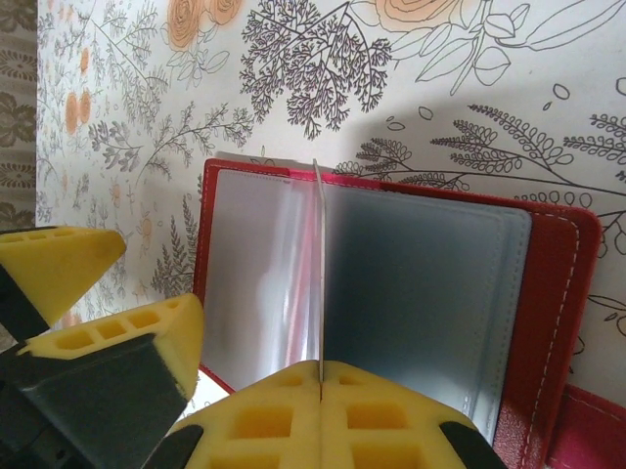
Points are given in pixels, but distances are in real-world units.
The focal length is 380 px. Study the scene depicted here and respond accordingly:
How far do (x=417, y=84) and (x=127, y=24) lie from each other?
0.237 metres

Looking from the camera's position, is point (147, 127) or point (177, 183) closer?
point (177, 183)

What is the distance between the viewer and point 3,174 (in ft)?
1.631

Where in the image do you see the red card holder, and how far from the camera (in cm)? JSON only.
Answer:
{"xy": [558, 294], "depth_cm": 8.2}

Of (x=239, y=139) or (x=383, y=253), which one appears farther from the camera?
(x=239, y=139)

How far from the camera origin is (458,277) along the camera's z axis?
93 millimetres

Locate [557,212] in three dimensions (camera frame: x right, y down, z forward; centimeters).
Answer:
(5.4, -0.5, 8.4)

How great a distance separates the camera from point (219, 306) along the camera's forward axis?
0.177m

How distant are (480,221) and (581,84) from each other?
3.8cm

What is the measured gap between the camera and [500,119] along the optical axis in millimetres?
98

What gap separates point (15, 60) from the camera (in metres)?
0.484

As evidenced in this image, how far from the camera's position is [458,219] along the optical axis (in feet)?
0.304

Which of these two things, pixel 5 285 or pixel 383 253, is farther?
pixel 5 285

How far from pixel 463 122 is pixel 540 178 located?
2.6cm

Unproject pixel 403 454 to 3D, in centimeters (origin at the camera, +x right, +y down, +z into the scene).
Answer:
(1.4, 3.4, 5.8)

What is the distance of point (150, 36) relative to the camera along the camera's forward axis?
0.775 ft

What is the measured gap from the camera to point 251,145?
17.0 cm

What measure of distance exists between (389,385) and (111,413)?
0.323ft
